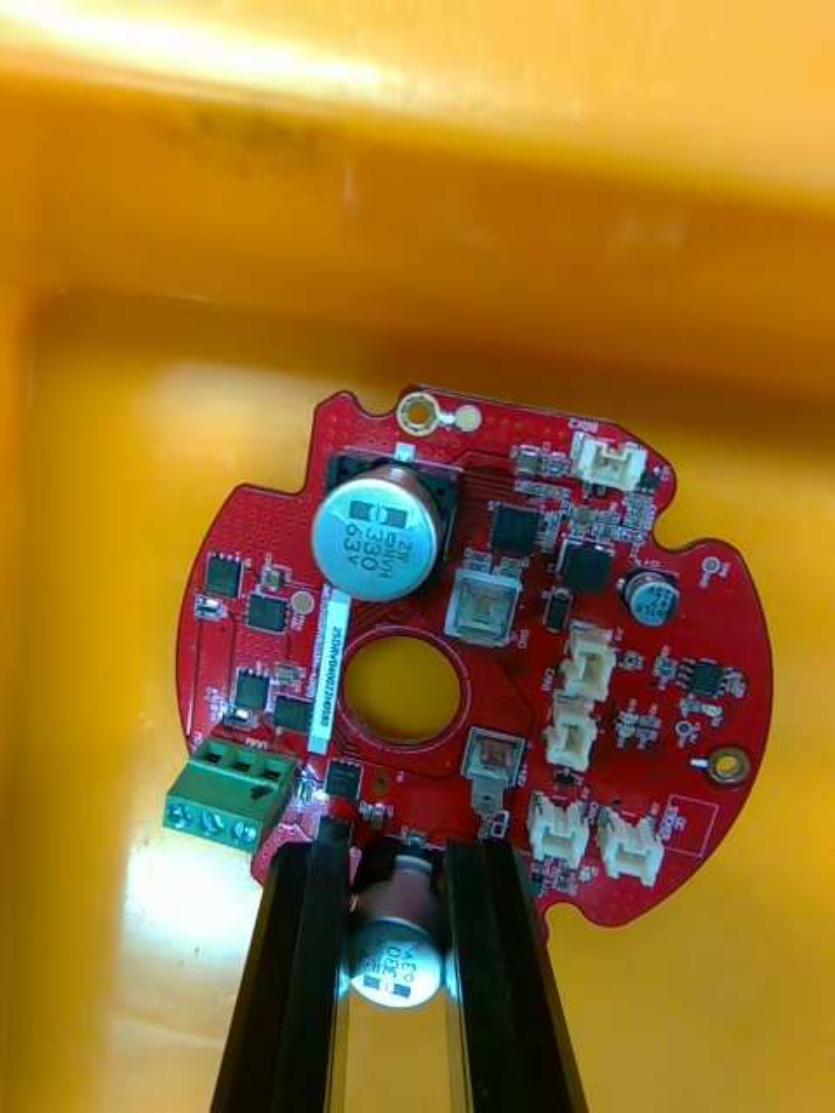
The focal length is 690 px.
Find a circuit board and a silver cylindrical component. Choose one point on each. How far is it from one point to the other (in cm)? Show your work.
Circuit board: pixel (609, 708), depth ≈ 10.9 cm
Silver cylindrical component: pixel (647, 597), depth ≈ 10.5 cm
Difference across the image ≈ 1.9 cm
Depth difference = 10.9 - 10.5 = 0.4 cm
Straight-line distance = √(difference across the image² + depth difference²) = √(1.9² + 0.4²) = 1.9 cm
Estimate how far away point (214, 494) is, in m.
0.112
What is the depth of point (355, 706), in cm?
11.4
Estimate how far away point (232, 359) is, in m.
0.108
